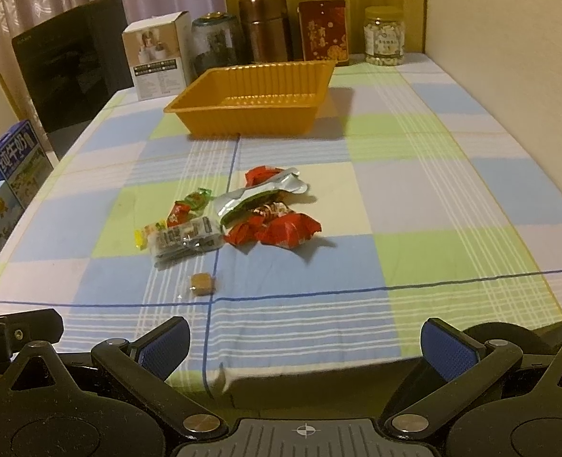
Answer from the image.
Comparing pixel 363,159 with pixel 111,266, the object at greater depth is pixel 363,159.
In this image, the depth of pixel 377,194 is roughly 43.4 centimeters.
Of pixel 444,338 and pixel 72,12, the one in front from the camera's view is pixel 444,338.
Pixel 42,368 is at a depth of 6.9 centimeters.
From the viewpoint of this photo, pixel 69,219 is 48.6 centimeters away.
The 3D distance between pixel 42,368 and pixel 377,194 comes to 41.4 centimeters.
